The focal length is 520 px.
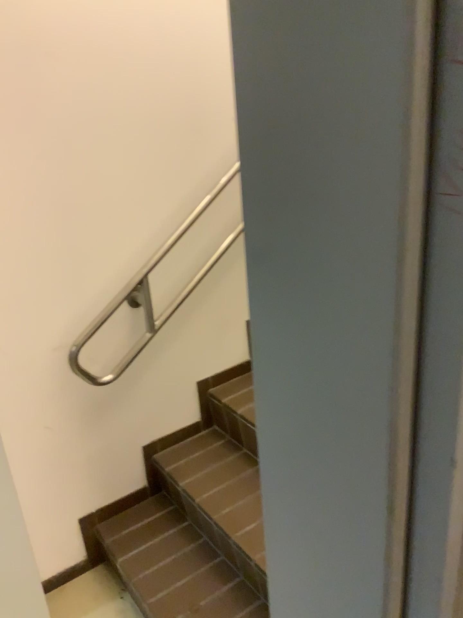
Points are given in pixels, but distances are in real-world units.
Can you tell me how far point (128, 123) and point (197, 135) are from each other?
268 millimetres

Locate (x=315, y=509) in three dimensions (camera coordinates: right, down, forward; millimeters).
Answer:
(93, 224, 559)

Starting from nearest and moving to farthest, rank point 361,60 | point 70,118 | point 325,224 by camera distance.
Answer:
point 361,60, point 325,224, point 70,118

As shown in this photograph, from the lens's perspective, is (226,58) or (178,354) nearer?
(226,58)

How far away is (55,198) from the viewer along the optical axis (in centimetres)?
157

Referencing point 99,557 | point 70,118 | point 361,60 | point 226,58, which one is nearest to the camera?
point 361,60

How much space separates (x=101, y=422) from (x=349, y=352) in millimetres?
1568

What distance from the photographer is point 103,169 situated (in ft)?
5.37

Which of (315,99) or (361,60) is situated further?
(315,99)

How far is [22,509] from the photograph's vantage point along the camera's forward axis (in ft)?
5.68

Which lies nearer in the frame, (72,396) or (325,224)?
(325,224)

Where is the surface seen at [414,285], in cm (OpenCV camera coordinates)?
(14, -1, 39)

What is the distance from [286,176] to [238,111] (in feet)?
0.34

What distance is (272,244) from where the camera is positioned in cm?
50

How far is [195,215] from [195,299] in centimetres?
32

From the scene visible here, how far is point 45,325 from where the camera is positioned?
1648 mm

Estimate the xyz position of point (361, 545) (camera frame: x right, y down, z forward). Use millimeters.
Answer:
(130, 241, 512)

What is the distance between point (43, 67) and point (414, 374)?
56.2 inches

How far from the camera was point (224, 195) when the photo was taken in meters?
1.94

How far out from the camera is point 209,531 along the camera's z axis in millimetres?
1698

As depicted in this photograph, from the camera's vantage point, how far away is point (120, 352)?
1.84 meters

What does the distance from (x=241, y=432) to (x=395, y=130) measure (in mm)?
1722

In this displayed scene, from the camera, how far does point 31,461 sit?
68.0 inches
